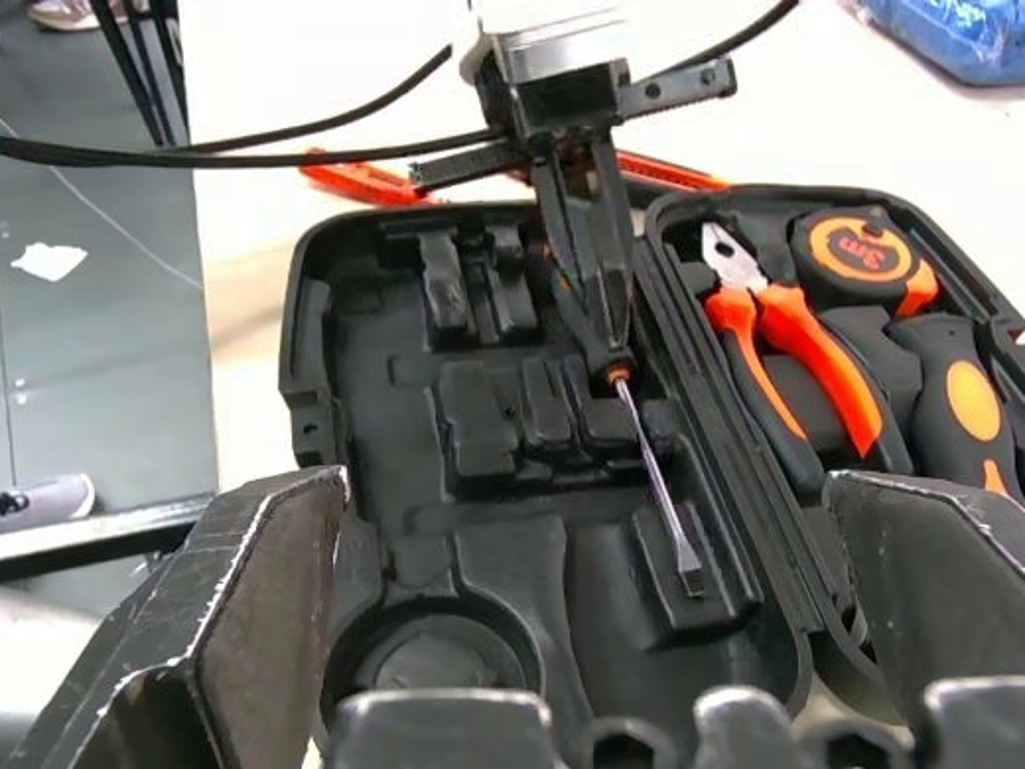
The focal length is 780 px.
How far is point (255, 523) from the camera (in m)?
0.072
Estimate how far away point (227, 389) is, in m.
0.294
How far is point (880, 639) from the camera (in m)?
0.090
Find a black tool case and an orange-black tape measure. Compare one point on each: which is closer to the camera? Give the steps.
Black tool case: pixel (503, 560), depth ≈ 23.0 cm
Orange-black tape measure: pixel (854, 261), depth ≈ 33.0 cm
Comparison: 23.0 < 33.0
Closer: black tool case
